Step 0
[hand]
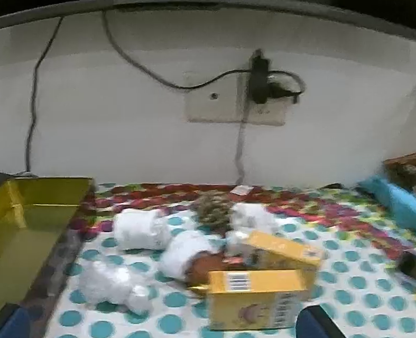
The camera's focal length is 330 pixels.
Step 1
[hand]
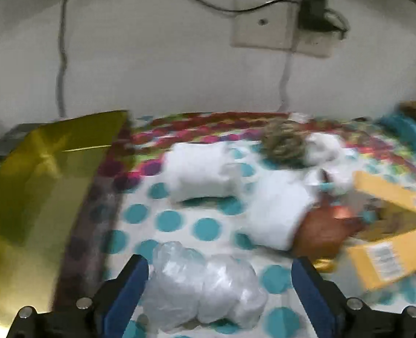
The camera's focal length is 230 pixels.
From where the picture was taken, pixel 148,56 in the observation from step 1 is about 314 mm away.
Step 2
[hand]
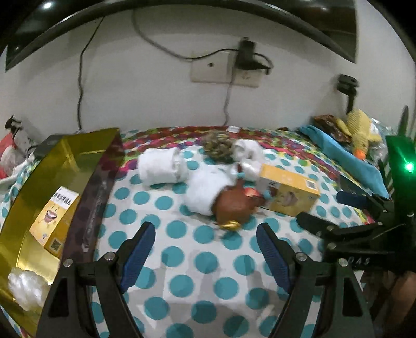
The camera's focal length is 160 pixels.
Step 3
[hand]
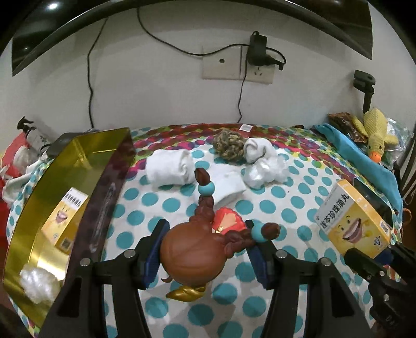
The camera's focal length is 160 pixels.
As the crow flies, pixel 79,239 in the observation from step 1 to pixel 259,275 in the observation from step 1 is 126 mm.
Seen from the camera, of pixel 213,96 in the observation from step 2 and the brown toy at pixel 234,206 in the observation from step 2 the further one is pixel 213,96 in the observation from step 2.
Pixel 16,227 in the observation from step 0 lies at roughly 407 mm from the camera.
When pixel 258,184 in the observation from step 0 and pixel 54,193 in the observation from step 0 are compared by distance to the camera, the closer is pixel 54,193 in the observation from step 0.
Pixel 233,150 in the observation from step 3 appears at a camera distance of 247 mm.
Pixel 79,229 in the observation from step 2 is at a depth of 115 mm.
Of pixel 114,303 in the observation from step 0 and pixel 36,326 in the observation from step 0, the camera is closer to pixel 36,326 in the observation from step 0.
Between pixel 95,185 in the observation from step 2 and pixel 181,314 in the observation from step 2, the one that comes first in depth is pixel 181,314 in the observation from step 2.
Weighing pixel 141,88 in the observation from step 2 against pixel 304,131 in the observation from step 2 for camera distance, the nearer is pixel 141,88 in the observation from step 2.
